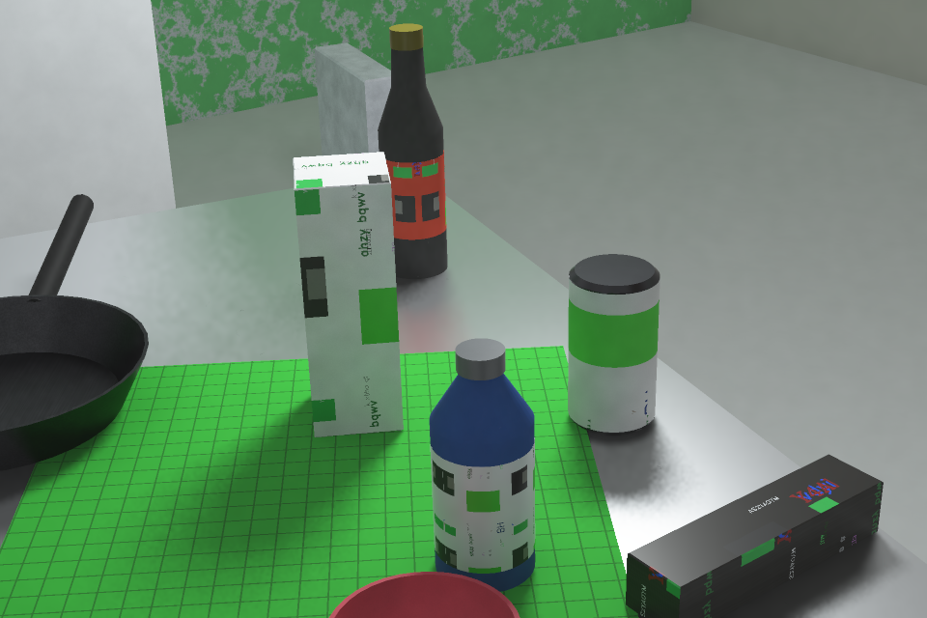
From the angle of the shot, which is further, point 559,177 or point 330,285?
point 559,177

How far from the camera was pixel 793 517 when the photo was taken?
0.862 metres

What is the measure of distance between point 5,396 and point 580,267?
470 millimetres

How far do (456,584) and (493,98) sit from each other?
3.626 meters

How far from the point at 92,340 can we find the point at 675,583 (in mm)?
579

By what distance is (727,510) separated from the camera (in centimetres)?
87.0

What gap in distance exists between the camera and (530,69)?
15.299 ft

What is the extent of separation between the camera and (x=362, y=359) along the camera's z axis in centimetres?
102.0

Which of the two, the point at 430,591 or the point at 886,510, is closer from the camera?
the point at 430,591

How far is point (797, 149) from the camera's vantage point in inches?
151.34

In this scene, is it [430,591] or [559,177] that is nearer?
[430,591]

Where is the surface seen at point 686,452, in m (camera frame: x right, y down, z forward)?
(0.162, 0.104, 1.010)

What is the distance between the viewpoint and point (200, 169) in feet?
12.535

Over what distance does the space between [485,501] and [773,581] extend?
0.187 m

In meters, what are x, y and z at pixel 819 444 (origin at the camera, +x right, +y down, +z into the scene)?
(0.618, 0.236, 2.414)

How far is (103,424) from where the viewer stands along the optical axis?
1.055 meters

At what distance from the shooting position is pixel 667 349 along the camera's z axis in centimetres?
276.1
